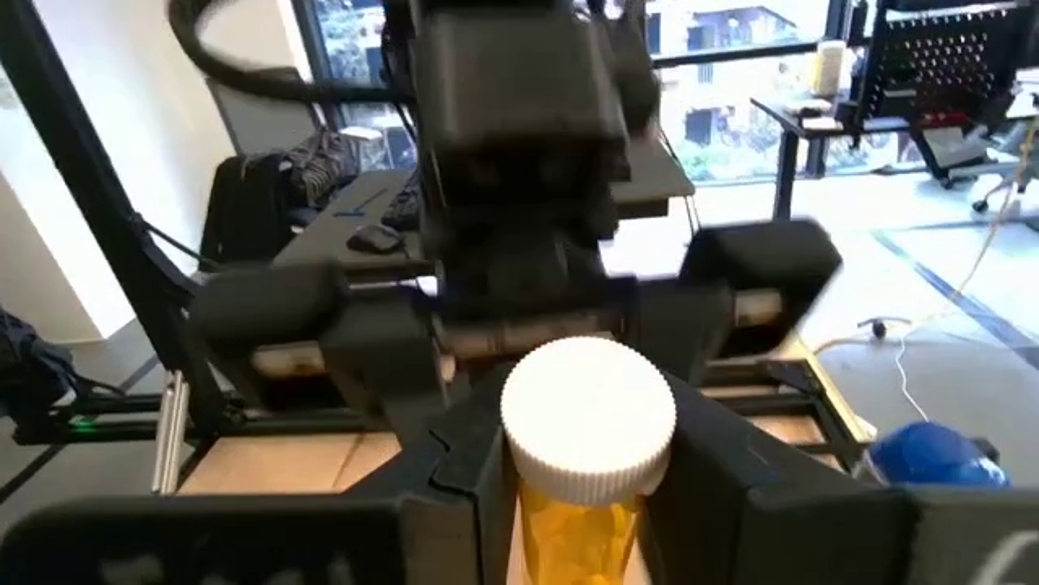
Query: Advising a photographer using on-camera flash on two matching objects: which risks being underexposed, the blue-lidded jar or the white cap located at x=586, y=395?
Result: the blue-lidded jar
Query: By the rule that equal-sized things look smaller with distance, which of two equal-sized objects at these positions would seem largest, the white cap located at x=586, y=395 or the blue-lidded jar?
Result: the white cap
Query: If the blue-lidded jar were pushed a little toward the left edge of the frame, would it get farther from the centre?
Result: no
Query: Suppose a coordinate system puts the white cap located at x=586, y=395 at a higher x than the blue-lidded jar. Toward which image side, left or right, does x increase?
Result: left
